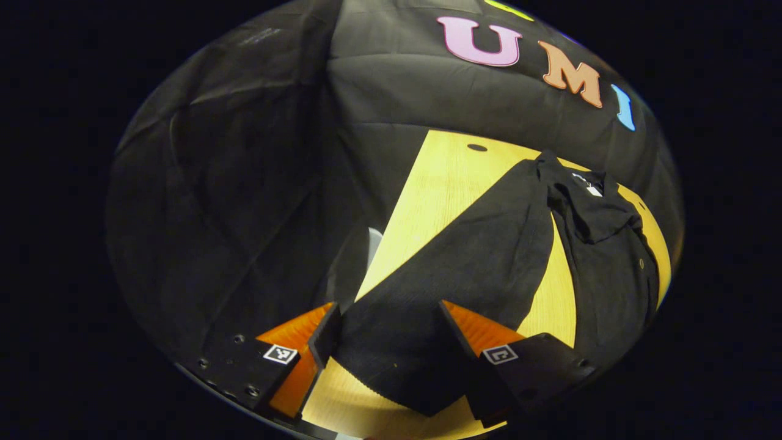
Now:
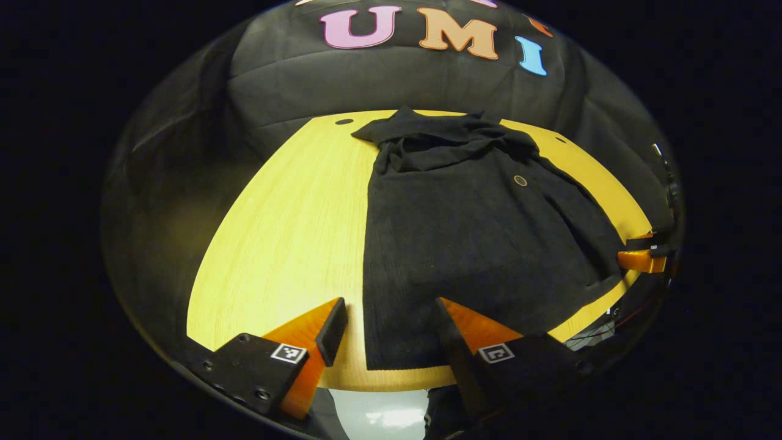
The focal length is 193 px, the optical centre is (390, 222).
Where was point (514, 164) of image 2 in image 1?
[628, 239]
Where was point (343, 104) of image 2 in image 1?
[460, 122]
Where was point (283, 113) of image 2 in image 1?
[393, 115]
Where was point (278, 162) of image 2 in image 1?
[432, 182]
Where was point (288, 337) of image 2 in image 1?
on the gripper
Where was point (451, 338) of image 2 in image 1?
on the gripper
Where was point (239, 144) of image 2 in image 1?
[329, 136]
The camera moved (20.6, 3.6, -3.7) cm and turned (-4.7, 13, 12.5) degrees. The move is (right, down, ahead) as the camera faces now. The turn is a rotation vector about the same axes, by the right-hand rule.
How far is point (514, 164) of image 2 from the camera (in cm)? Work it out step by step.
In image 1: (628, 239)
Lens distortion: too large to triangulate
Depth by eye ≈ 25.9 cm
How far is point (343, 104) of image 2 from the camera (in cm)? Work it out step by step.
In image 1: (460, 122)
Lens distortion: too large to triangulate
Depth by eye ≈ 58.5 cm
